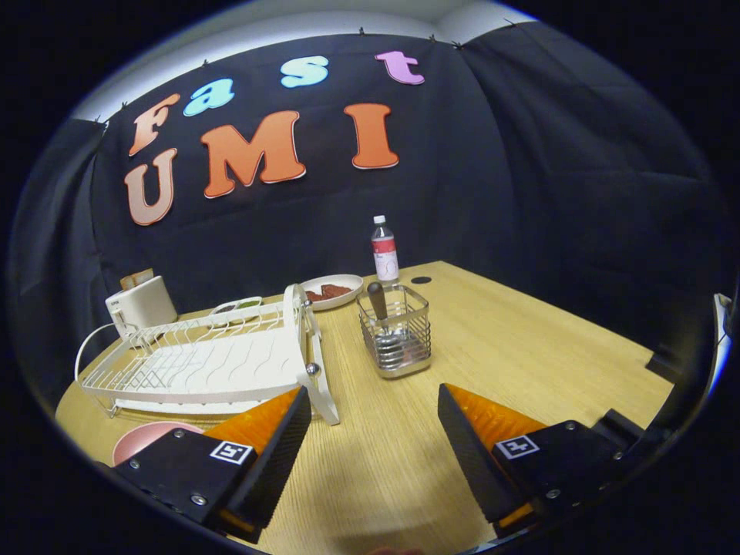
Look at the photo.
1. Along the viewing direction, how far away is the bottle at column 385, row 250?
approximately 61.2 cm
2. Along the viewing direction, how far away is the white dish rack at column 201, row 362?
approximately 33.1 cm
3. Along the viewing direction, how far away is pixel column 268, row 371?
approximately 30.2 cm
4. Along the viewing direction, how far away is pixel column 428, row 457?
approximately 14.5 cm
5. Along the viewing direction, how far away is pixel column 567, row 318?
approximately 30.4 cm
